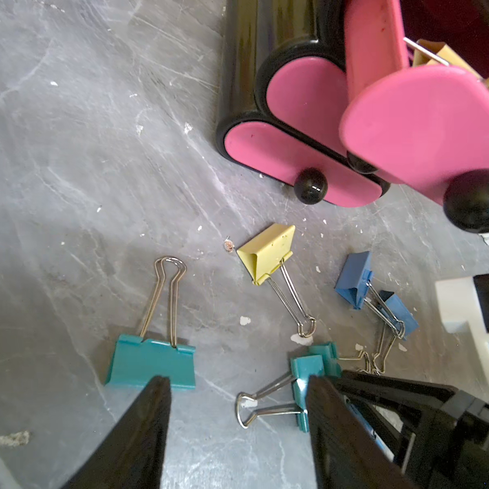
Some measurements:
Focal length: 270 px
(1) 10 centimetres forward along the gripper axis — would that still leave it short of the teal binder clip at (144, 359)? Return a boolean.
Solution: False
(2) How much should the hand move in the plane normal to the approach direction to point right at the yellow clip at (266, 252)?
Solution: Right by 2.8 centimetres, down by 2.8 centimetres.
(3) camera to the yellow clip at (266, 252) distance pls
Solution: 23.3 centimetres.
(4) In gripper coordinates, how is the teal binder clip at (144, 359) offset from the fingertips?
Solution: Left by 5.4 centimetres, down by 4.8 centimetres, forward by 5.4 centimetres.
